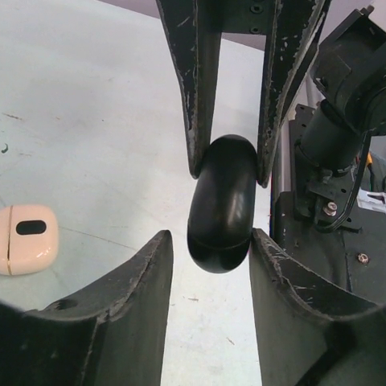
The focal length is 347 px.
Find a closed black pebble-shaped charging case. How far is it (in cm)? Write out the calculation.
Position in the image: (222, 202)
Endpoints: (192, 199), (254, 208)
Span in pixels = sqrt((254 - 192)^2 + (208 - 199)^2) = 63 px
True span: about 2.4 cm
Distance = focal length * true span / span in pixels = 347 * 2.4 / 63 = 13.2 cm
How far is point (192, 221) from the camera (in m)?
0.126
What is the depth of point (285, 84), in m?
0.129
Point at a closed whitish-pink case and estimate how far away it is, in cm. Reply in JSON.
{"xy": [22, 238], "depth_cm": 23.2}
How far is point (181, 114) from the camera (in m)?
0.407
